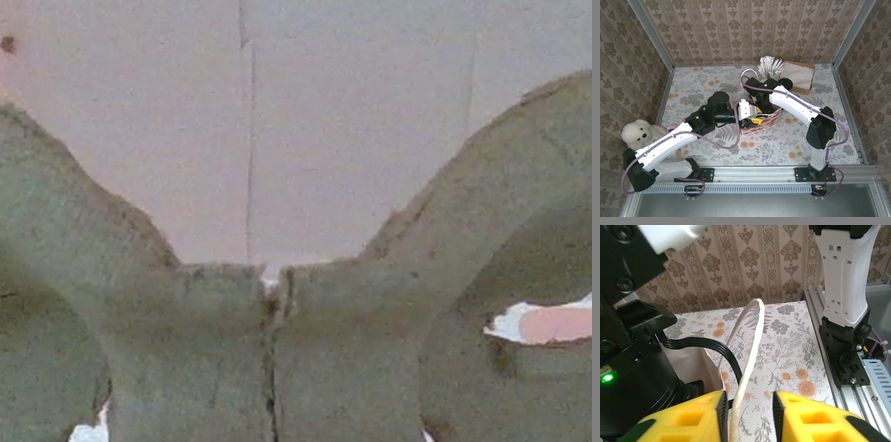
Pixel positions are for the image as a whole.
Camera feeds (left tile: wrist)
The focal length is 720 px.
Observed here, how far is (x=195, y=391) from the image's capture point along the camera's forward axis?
0.219 ft

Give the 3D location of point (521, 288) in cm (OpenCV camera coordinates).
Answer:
(3.0, 0.9, 9.7)

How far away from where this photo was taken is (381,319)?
0.068 metres

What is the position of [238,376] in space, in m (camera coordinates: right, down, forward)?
(-0.006, 0.015, 0.067)

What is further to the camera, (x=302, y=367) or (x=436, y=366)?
(x=436, y=366)

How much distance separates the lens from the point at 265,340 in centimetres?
6.7

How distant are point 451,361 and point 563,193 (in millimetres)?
34

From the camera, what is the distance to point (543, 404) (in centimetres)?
9.8

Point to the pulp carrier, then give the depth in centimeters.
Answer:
(278, 402), 6.7 centimeters

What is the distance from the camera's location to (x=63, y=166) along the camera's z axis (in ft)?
0.208

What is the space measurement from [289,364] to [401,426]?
0.013 metres

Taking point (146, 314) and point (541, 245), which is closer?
point (146, 314)

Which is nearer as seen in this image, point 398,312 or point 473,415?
point 398,312

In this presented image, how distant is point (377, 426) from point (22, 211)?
38mm

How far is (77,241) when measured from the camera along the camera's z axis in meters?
0.063

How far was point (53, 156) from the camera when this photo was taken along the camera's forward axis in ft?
0.207

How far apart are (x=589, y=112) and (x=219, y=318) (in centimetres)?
3.8

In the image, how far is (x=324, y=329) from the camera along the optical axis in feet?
0.221
